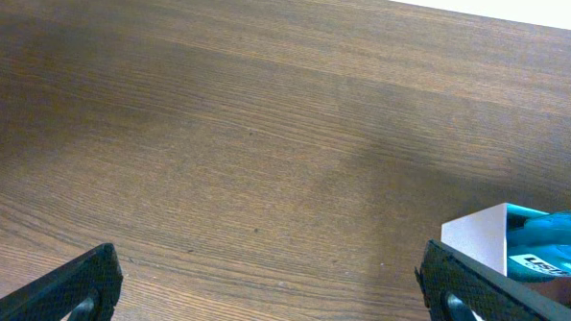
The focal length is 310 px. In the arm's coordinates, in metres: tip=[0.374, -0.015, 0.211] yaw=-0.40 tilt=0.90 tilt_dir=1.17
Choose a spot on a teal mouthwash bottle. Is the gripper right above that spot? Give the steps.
Teal mouthwash bottle: at (544, 238)
Spot straight below the gripper: (271, 283)
Offset right in the image ≈ 0.183 m
Offset up in the image ≈ 0.024 m
Image right, in the arm's axes = (cos(yaw), sin(yaw)) = (cos(-0.40), sin(-0.40)) = (0.921, -0.389)
Image up, in the arm's axes = (-sin(yaw), cos(yaw)) = (0.389, 0.921)
Move = offset right * image right + offset up * image up = 0.183 * (0.921, -0.389) + 0.024 * (0.389, 0.921) = (0.178, -0.049) m
Target = tip + move = (0.374, -0.015) + (0.178, -0.049) = (0.552, -0.064) m
Distance to move = sqrt(0.178^2 + (-0.049)^2) = 0.185 m
Lined up (within 0.02 m)? 0.185 >= 0.02, so no
